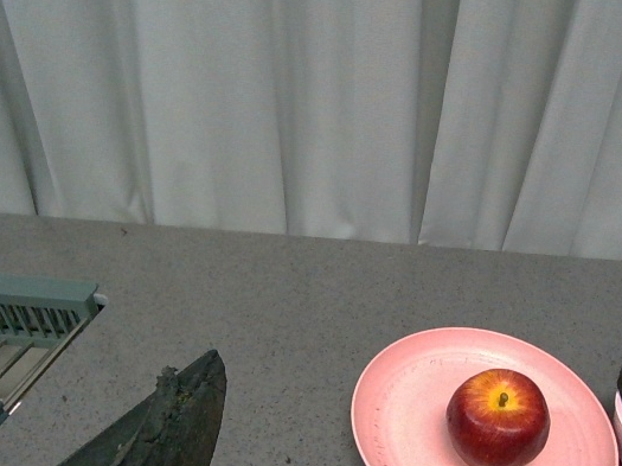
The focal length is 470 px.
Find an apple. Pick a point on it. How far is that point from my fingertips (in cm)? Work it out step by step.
Where the fingertips would meet: pixel (421, 365), depth ≈ 10.2 cm
Apple: pixel (497, 412), depth ≈ 35.9 cm
Ahead = object depth − fingertip depth = 35.9 − 10.2 = 25.7 cm
Right of the fingertips ≈ 8.4 cm
Down from the fingertips ≈ 8.2 cm
Distance = √(ahead² + right² + down²) = √(25.7² + 8.4² + 8.2²) = 28.3 cm
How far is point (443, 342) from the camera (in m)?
0.504
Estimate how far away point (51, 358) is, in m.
0.524
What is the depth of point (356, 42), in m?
0.572
